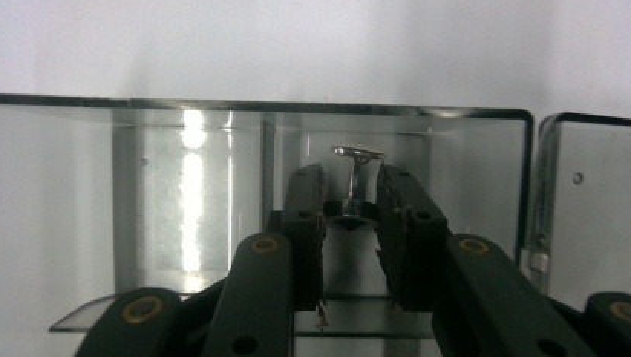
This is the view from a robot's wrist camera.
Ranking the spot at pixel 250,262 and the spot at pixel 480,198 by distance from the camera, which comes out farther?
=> spot at pixel 480,198
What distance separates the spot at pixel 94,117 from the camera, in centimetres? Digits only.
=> 9.8
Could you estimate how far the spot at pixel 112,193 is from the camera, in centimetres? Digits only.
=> 11.5
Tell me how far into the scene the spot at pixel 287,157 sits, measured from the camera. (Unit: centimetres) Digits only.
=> 11.4
